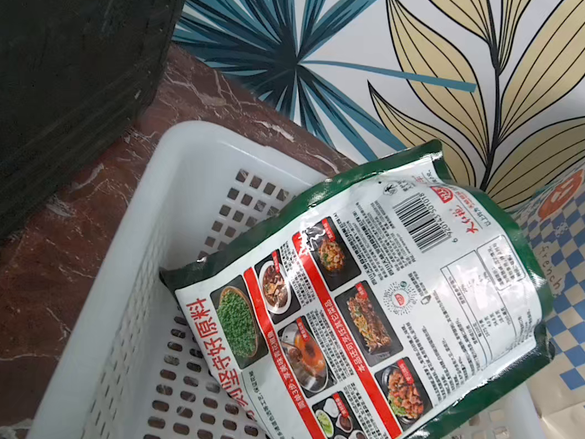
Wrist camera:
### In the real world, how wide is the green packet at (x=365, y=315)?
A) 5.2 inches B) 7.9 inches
B

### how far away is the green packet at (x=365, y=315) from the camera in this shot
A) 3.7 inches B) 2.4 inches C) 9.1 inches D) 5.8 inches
C

